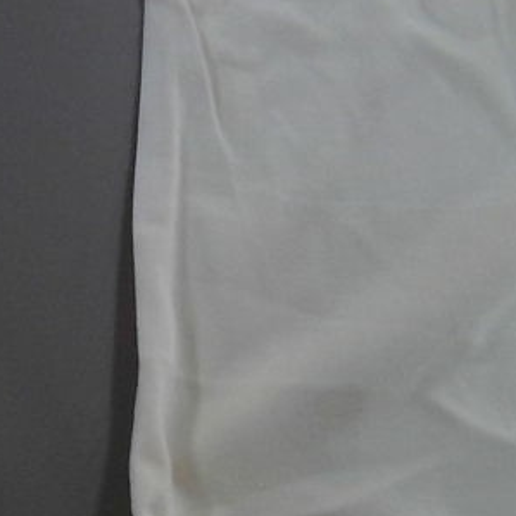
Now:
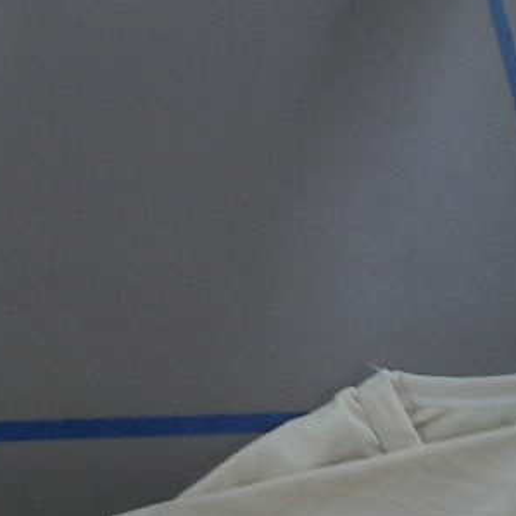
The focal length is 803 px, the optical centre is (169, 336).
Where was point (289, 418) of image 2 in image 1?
out of view
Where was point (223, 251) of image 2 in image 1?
out of view
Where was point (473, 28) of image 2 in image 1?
out of view
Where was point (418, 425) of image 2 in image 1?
out of view
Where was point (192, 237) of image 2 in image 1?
out of view
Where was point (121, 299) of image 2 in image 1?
out of view
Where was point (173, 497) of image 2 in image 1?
out of view
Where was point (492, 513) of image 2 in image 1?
out of view
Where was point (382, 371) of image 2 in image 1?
out of view
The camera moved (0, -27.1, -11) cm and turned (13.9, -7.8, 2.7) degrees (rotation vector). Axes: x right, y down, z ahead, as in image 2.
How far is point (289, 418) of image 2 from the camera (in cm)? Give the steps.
Match in image 1: out of view, so can't triangulate
Estimated depth ≈ 40.1 cm
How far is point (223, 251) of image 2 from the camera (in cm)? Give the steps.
Match in image 1: out of view, so can't triangulate
Estimated depth ≈ 43.3 cm
